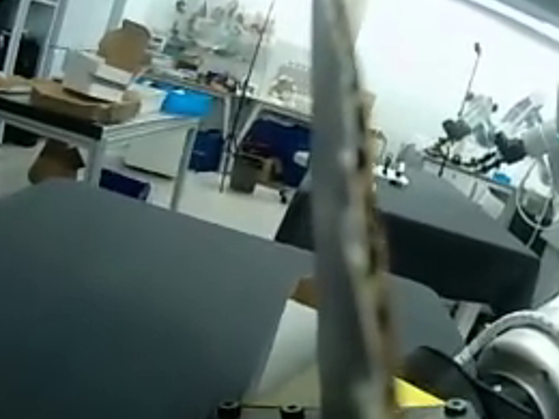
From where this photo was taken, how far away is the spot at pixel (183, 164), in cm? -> approx. 232.4 cm
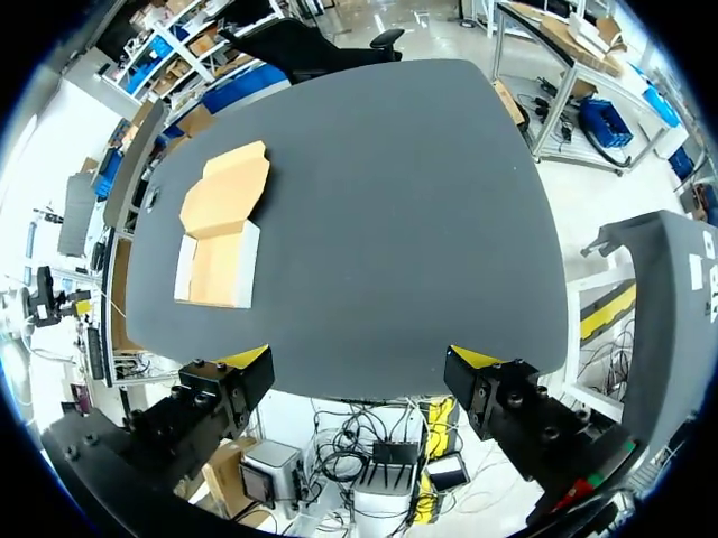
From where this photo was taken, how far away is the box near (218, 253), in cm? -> approx. 40.4 cm
